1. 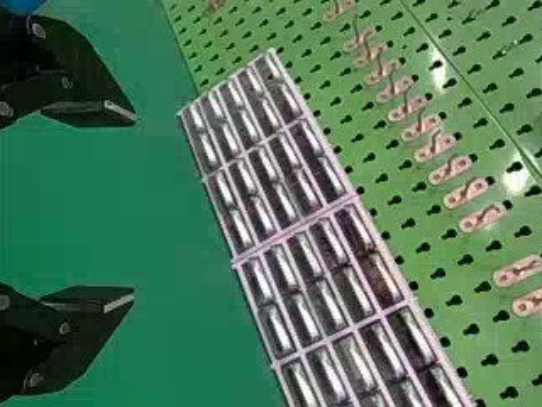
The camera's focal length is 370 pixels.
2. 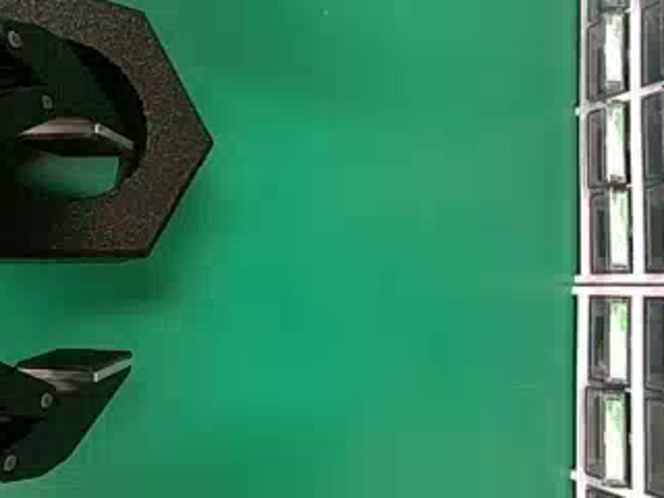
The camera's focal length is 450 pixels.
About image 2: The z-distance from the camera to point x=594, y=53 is 0.41 m.
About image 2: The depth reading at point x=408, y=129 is 0.32 m.
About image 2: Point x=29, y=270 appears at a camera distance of 0.20 m.
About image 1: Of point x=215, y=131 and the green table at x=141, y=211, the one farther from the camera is point x=215, y=131.
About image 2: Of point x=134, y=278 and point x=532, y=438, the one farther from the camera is point x=532, y=438.
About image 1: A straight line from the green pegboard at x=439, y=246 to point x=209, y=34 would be 0.77 m long.
